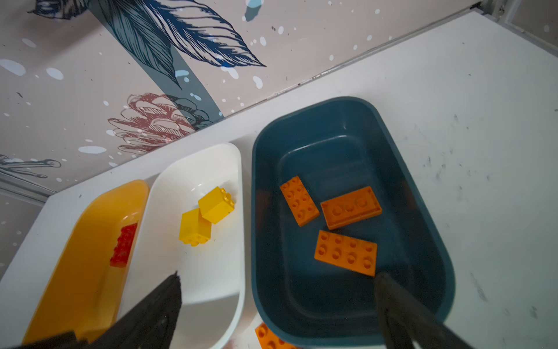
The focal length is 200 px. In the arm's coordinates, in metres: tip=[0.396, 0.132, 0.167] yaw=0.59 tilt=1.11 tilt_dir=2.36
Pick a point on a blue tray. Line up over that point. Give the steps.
Blue tray: at (416, 217)
Spot straight below the gripper: (330, 304)
Gap right in the picture ≈ 0.093 m
Gap up in the picture ≈ 0.057 m
Picture right, in the arm's axes = (cos(yaw), sin(yaw)) = (cos(0.59), sin(0.59)) = (0.831, 0.556)
Picture up, in the arm's axes = (-sin(yaw), cos(yaw)) = (-0.556, 0.831)
Move = gap right × picture right + gap up × picture up = 0.093 × (0.831, 0.556) + 0.057 × (-0.556, 0.831) = (0.046, 0.099) m
Target = tip + move = (0.396, 0.132) + (0.046, 0.099) = (0.442, 0.231) m
Distance to move = √(0.046² + 0.099²) = 0.109 m
Lined up before moving (within 0.02 m)? 0.109 ≥ 0.02, so no
